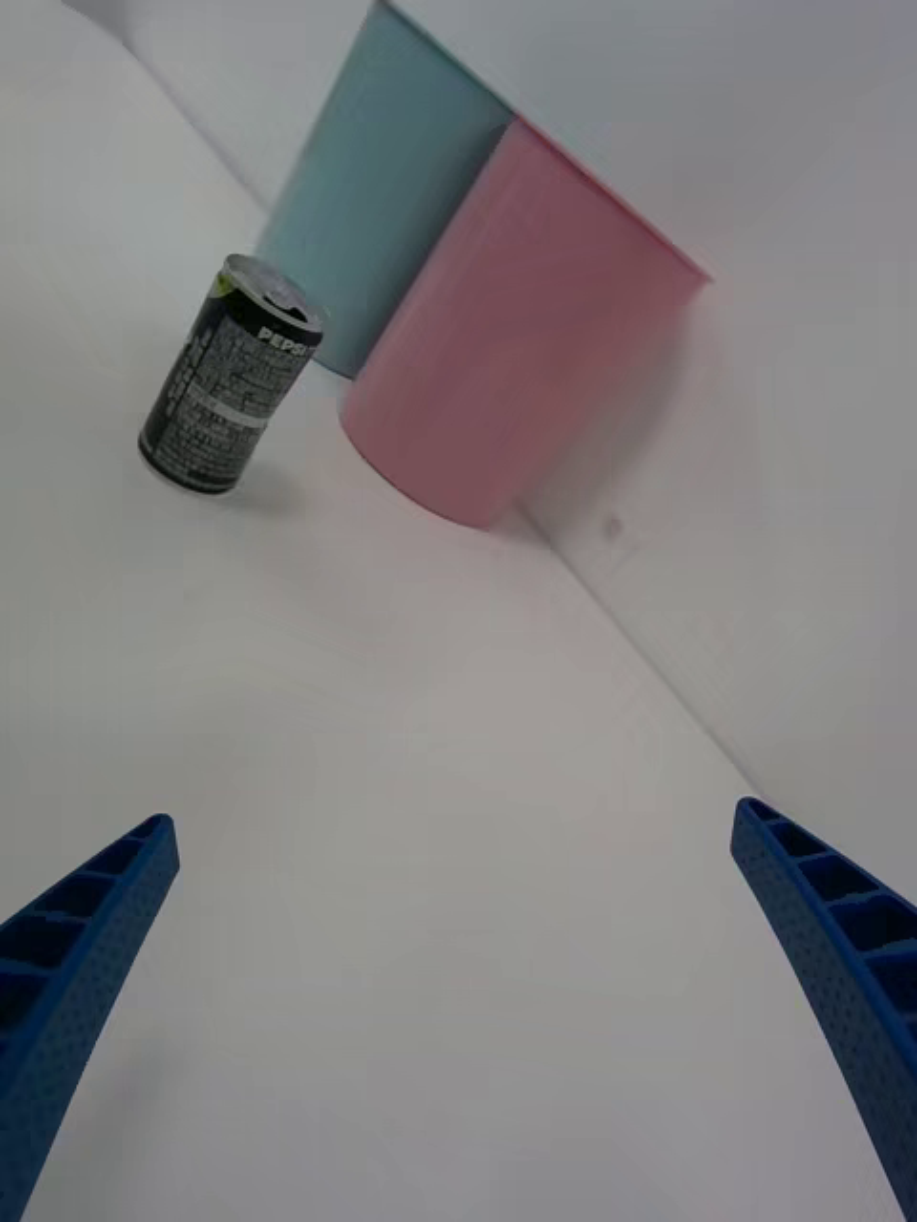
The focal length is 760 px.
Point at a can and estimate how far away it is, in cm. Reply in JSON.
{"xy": [253, 333], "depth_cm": 32.3}
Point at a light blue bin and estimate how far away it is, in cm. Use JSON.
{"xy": [400, 138], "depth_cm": 49.8}
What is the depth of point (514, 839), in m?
0.336
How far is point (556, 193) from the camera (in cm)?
41.6
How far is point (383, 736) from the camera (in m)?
0.331
